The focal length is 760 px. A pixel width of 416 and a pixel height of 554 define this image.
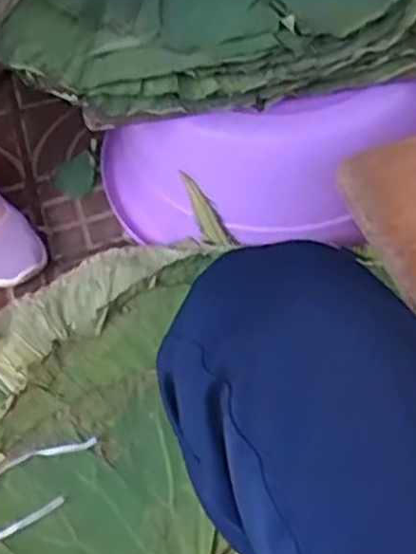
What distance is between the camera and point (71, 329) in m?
0.863

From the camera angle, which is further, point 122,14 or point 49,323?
point 49,323

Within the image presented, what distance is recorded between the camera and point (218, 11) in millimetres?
788

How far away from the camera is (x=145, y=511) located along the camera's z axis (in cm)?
70.8

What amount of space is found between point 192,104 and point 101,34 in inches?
5.57

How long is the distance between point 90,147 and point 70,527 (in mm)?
553

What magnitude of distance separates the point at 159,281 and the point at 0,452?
0.257 m

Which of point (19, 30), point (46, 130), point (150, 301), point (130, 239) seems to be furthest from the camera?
point (46, 130)

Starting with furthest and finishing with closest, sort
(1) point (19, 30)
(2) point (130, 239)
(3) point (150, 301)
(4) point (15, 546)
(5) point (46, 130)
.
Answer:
1. (5) point (46, 130)
2. (2) point (130, 239)
3. (3) point (150, 301)
4. (1) point (19, 30)
5. (4) point (15, 546)

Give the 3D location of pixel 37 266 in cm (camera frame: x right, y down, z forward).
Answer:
(-21.8, -1.4, 97.9)

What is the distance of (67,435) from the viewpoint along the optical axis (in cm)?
78.8

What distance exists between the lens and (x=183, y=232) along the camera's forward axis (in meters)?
0.947

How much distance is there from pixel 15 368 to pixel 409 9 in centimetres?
59.0

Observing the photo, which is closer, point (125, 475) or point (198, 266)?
point (125, 475)

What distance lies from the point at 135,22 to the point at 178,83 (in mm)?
108

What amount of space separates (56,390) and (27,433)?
5.3cm

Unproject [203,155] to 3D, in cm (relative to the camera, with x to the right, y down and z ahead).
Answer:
(-0.5, -14.0, 86.3)

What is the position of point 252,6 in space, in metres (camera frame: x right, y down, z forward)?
(0.046, -0.285, 0.786)

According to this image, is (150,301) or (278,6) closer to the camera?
(278,6)

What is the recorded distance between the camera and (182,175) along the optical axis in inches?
35.00

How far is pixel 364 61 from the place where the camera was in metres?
0.782

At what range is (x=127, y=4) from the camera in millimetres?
803

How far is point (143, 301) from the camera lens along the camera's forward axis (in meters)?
0.887
